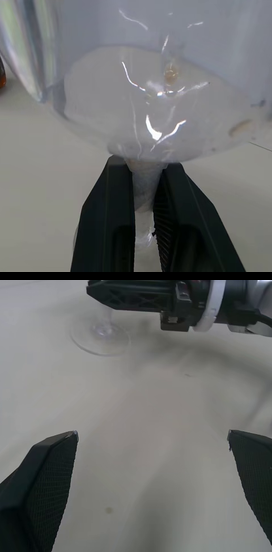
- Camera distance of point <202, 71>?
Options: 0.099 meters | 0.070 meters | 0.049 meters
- 0.099 meters
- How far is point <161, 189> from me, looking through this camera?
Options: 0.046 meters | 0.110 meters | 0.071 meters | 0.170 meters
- 0.071 meters
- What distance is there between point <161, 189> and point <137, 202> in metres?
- 0.011 meters.
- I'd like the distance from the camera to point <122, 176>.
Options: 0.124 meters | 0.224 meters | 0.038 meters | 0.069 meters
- 0.069 meters
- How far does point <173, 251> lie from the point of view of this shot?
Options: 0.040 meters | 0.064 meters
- 0.064 meters
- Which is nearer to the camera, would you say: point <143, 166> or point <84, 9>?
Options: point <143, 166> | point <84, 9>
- point <143, 166>
